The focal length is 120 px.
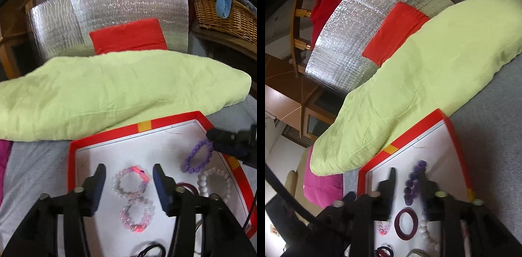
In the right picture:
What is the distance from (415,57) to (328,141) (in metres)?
0.408

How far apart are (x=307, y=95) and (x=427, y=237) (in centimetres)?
104.6

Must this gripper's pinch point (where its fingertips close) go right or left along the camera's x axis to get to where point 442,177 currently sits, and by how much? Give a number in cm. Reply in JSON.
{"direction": "right", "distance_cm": 4.8}

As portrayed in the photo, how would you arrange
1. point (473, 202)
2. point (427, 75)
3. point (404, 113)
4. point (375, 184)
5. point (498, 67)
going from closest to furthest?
point (473, 202)
point (498, 67)
point (427, 75)
point (404, 113)
point (375, 184)

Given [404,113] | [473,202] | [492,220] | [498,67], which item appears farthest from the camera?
[404,113]

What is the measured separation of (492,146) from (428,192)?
0.302ft

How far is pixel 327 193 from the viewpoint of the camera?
44.5cm

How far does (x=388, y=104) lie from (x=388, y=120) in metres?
0.031

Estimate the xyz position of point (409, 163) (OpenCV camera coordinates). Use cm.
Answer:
(2.7, 5.9, 19.6)

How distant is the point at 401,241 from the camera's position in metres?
0.126

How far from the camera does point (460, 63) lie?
0.139m

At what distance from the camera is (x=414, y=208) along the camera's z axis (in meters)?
0.143

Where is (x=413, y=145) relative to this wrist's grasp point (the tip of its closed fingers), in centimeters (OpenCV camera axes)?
(2.0, -1.9, 8.2)

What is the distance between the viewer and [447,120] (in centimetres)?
15.3

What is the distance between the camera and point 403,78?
0.711ft

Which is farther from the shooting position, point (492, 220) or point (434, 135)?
point (434, 135)

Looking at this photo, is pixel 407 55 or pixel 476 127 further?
pixel 407 55

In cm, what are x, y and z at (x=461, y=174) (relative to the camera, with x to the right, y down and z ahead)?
(7.7, 5.2, 11.5)

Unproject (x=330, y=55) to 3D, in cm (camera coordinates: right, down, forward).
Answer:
(-43.2, -49.6, 63.2)

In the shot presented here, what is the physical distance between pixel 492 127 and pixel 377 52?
2.238 feet

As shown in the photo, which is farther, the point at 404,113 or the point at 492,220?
the point at 404,113

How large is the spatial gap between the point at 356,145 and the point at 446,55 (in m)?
0.266

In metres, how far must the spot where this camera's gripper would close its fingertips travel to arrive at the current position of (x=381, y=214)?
0.063

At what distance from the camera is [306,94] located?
2.460 ft

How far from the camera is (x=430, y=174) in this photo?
0.153m

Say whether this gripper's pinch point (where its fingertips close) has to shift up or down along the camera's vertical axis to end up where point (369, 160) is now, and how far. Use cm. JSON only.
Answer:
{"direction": "down", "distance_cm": 2.7}

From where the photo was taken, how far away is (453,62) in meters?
0.146
